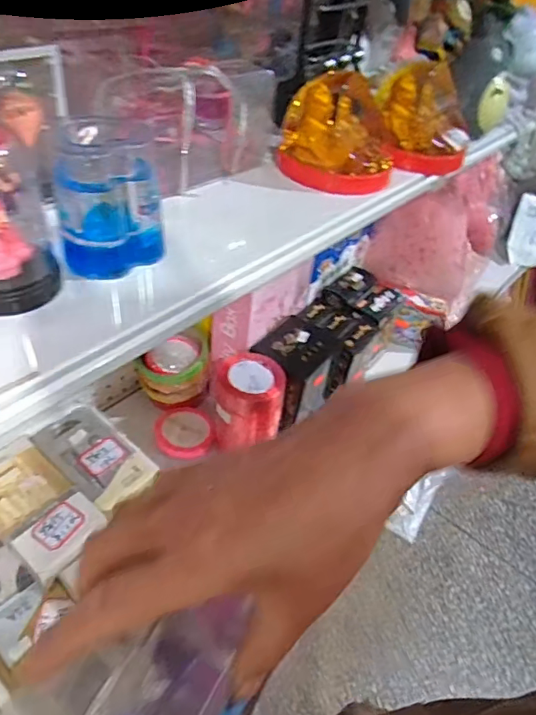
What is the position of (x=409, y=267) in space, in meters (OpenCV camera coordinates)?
(0.233, -0.148, 0.875)

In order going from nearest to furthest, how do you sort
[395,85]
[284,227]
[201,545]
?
[201,545]
[284,227]
[395,85]

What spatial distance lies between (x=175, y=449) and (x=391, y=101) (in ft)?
1.58

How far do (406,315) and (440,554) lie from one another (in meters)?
1.00

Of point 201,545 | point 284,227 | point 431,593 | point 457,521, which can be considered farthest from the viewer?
point 457,521

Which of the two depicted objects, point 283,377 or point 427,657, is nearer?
point 283,377

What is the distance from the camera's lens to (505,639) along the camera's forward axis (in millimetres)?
1429

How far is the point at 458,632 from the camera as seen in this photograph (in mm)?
1418

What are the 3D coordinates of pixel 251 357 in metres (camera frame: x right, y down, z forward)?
(-0.022, 0.000, 0.682)

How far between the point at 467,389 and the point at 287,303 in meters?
0.53

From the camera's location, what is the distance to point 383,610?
4.695ft

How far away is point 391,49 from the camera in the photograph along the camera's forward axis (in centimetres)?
76.0

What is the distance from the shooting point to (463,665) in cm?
136.3

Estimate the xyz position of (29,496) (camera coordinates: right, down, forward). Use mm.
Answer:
(-266, 155, 594)

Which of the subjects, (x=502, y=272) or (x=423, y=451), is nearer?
(x=423, y=451)

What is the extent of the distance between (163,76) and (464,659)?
1509mm

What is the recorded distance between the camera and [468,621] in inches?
56.68

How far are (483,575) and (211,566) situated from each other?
1577mm

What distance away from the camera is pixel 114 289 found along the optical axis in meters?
0.34

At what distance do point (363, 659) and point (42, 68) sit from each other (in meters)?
1.45

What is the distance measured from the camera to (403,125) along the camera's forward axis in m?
0.50

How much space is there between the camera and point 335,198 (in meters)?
0.45

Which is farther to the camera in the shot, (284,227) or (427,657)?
(427,657)
